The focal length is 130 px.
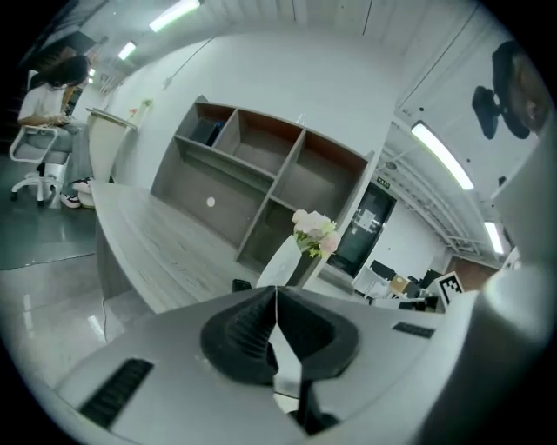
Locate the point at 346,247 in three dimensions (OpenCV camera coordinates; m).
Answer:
(1.735, 0.617, 3.043)

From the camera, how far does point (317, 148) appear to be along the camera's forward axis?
18.47 inches

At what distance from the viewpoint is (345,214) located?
391 mm

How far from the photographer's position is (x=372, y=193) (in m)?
2.862

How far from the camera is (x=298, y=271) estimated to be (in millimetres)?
505

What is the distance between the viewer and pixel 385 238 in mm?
2794

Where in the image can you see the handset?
(242, 284)

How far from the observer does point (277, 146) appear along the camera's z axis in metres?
0.540

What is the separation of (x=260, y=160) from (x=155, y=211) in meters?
0.505

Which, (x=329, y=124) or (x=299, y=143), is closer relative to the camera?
(x=299, y=143)

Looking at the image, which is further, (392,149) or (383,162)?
(383,162)

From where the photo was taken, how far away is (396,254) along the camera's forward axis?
2.730m

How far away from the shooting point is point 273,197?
427 mm

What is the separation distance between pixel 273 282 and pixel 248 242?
0.217 meters

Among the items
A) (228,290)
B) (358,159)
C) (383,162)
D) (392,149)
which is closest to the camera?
(228,290)

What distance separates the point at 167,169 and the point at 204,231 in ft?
1.391

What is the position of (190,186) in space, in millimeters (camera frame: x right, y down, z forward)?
(-476, -199, 628)

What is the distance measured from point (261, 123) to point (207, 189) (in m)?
0.405
